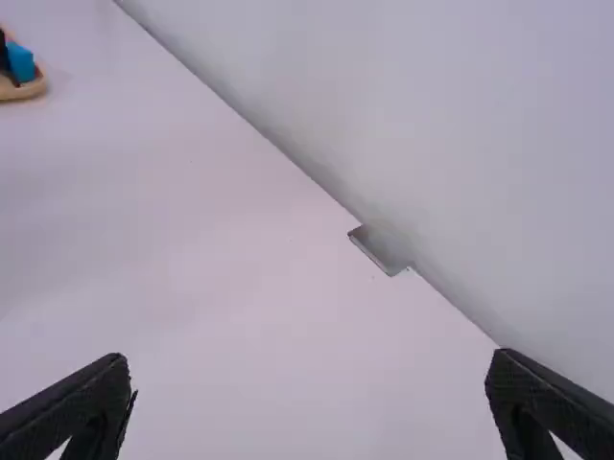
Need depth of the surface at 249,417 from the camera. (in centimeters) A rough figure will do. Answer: 24
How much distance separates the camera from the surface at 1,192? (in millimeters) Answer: 317
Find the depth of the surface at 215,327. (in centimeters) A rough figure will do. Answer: 28
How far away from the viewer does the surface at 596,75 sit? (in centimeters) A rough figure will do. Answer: 25
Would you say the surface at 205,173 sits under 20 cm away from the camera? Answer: no
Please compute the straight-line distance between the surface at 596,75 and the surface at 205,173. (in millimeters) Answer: 340
